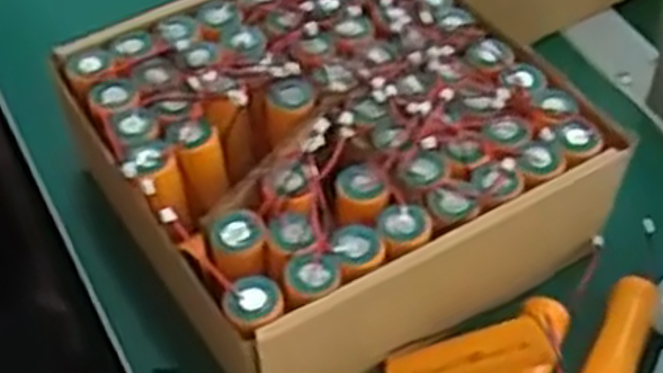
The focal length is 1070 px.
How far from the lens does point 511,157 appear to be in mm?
450

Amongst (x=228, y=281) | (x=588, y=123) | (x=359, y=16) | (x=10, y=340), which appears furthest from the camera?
(x=10, y=340)

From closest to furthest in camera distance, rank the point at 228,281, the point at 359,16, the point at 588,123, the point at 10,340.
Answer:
the point at 228,281
the point at 588,123
the point at 359,16
the point at 10,340

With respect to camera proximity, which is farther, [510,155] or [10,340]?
[10,340]

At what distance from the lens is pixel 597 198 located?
0.467 meters

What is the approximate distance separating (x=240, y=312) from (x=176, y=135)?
0.097 m

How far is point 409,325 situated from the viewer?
44.5 cm

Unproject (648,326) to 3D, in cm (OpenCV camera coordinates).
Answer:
(13.8, 6.1, 45.7)

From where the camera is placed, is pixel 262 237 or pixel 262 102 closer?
pixel 262 237

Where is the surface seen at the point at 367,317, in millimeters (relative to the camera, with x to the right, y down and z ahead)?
(14, 52, 426)

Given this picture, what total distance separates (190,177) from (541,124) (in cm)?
15.3

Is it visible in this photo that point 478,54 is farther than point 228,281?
Yes

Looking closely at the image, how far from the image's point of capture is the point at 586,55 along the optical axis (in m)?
0.595

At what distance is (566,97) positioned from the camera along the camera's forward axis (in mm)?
474

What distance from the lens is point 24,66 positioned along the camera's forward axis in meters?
0.826

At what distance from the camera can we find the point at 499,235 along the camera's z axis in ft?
1.438

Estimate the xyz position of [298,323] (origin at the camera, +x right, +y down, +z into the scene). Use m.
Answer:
(-0.012, 0.052, 0.405)

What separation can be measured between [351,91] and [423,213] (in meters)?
0.074

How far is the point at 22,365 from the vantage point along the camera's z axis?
2.269ft

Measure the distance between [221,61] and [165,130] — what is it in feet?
0.148

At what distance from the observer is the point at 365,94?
476mm

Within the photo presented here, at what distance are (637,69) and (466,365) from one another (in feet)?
0.755

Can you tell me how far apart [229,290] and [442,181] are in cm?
10.1
